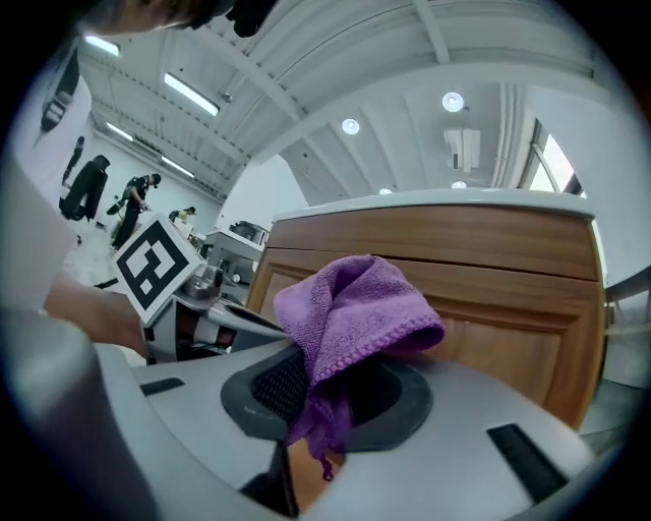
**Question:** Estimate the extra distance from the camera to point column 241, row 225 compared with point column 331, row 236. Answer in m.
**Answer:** Roughly 2.21 m farther from the camera.

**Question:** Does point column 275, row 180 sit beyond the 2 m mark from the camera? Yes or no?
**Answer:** yes

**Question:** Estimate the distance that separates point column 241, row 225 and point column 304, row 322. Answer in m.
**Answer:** Best guess: 2.90 m.

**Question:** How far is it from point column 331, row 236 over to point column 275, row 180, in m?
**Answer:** The distance is about 4.27 m.

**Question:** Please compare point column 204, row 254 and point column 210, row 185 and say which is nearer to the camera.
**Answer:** Going with point column 204, row 254.

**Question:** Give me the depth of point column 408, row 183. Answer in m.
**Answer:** Depth: 5.89 m.

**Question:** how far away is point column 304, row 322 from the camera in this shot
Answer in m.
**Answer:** It's about 0.08 m away.

